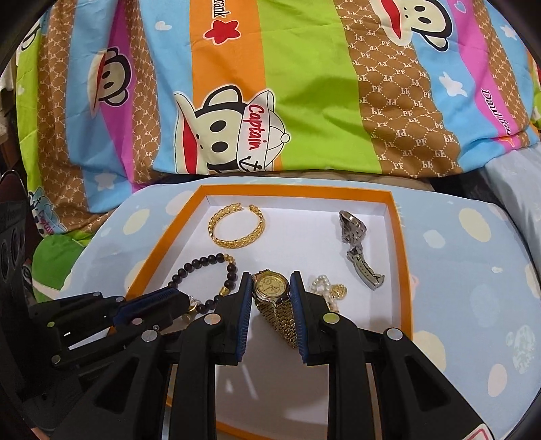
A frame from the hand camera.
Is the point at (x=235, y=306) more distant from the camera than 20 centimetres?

Nope.

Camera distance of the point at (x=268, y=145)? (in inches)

Approx. 12.5 inches.

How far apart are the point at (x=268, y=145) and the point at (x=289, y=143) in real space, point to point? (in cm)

Approx. 3.3 centimetres.

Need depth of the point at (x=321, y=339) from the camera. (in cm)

Approx. 7.0 centimetres.

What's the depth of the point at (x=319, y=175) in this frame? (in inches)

Approx. 11.7 inches.

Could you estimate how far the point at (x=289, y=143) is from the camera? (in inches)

Approx. 12.4 inches.

